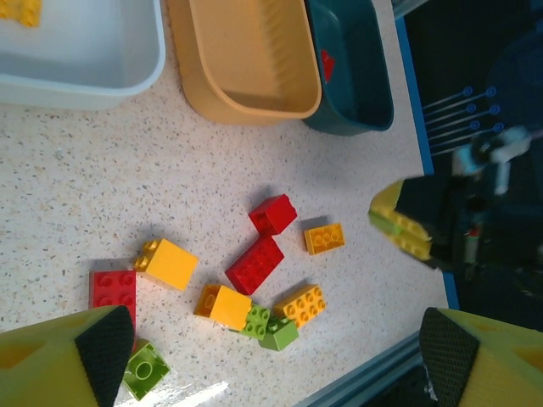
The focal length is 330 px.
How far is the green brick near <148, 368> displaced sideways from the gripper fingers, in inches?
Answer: 4.0 inches to the left, roughly.
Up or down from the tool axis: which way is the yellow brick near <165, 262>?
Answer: In gripper coordinates, the vertical direction toward the yellow brick near <165, 262> is down.
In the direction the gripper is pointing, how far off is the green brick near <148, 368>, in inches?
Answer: Something like 4.1 inches.
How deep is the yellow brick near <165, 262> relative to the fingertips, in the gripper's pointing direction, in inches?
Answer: About 6.1 inches, forward only.
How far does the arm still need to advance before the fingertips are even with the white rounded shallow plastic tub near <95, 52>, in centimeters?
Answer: Something like 25.3 centimeters.
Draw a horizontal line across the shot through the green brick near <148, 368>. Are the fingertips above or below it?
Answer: The fingertips appear above the green brick near <148, 368> in the shot.
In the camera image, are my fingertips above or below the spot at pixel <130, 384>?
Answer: In the camera image, the fingertips are above the spot at pixel <130, 384>.
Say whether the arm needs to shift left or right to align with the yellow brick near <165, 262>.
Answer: I'm going with left.
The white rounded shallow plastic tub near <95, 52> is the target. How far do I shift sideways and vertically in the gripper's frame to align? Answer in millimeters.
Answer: Shift 164 millimeters to the left and 60 millimeters up.
